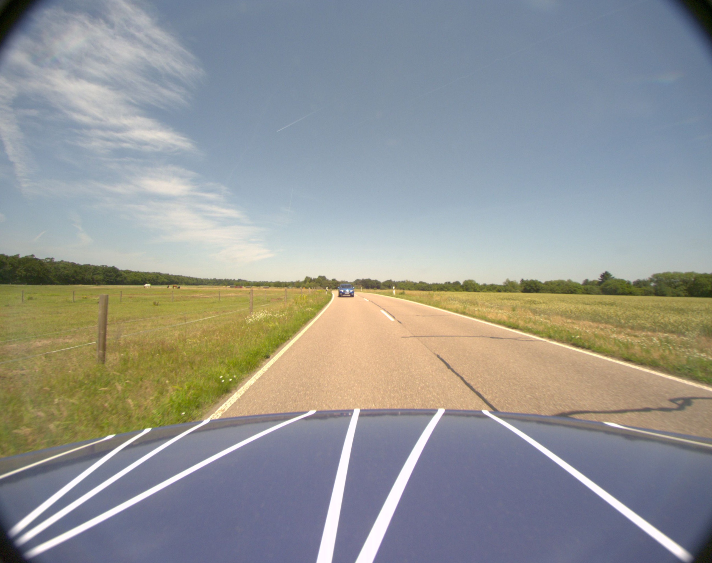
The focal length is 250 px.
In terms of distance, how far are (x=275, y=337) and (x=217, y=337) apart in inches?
76.6

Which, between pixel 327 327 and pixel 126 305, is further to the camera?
pixel 126 305

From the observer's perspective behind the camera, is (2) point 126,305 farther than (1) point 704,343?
Yes

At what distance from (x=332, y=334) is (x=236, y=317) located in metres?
8.45

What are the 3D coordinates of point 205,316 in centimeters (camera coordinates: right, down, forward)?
(-1010, 214, 1661)

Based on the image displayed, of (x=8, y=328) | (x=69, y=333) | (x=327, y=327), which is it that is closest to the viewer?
(x=327, y=327)

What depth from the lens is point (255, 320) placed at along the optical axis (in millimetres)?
9835

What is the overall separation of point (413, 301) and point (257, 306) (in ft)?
48.5

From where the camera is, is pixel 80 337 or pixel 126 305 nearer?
pixel 80 337

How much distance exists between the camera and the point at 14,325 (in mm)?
13636

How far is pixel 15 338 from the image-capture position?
9.94m

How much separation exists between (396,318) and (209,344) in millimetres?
7434

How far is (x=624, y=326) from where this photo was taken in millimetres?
11541

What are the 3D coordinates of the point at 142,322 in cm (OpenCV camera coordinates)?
(-1210, 217, 1411)

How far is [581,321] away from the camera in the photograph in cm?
1404

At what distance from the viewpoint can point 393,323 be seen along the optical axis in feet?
32.7

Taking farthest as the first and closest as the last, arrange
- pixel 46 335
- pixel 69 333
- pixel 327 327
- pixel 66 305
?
1. pixel 66 305
2. pixel 69 333
3. pixel 46 335
4. pixel 327 327

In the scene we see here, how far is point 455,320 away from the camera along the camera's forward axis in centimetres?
1058

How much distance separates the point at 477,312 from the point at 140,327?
16104mm

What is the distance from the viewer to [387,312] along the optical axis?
13.6 m

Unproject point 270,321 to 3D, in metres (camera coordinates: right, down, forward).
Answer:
(-3.54, 1.52, 10.22)

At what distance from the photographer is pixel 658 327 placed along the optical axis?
1024 centimetres

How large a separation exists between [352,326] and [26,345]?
440 inches
